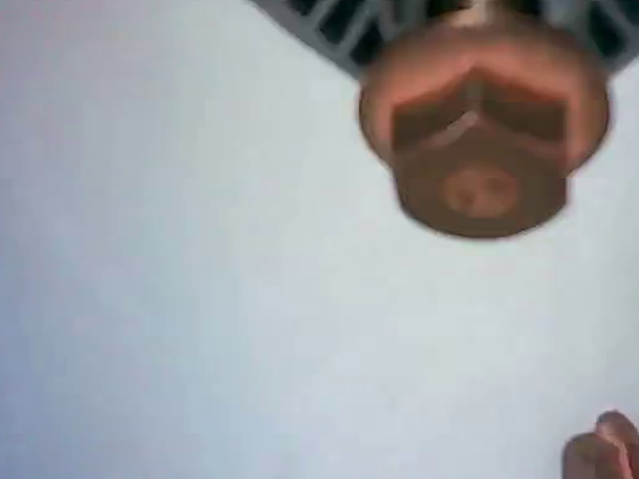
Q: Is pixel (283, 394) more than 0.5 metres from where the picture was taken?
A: no
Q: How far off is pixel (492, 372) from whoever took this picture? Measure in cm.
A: 22.8 centimetres
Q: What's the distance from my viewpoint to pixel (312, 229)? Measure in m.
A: 0.223 metres
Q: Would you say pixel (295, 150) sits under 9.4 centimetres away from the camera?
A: no
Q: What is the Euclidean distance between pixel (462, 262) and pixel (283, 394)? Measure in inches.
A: 3.8 inches
